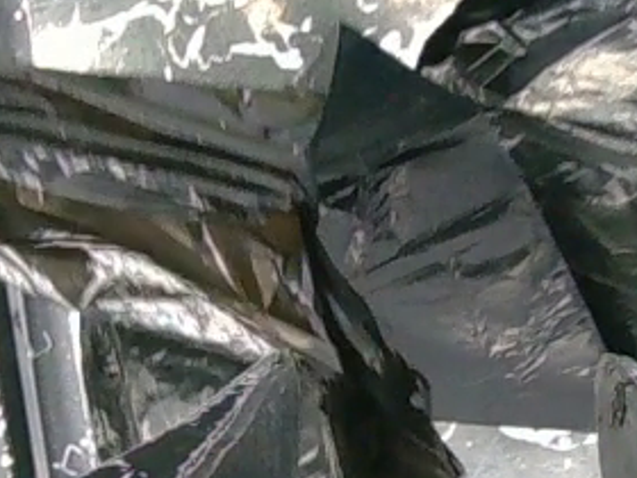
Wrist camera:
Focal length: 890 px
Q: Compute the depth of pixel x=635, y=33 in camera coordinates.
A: I'd estimate 27.9 cm.
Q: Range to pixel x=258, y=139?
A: That's 17.6 cm.
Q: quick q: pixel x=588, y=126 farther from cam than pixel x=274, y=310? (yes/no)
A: Yes.
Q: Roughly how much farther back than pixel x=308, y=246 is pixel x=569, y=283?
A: 12.2 cm behind.
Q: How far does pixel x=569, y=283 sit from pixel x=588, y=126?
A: It's about 5.2 cm.
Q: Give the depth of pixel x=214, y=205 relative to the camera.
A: Pixel x=214, y=205 sits about 16.5 cm away.
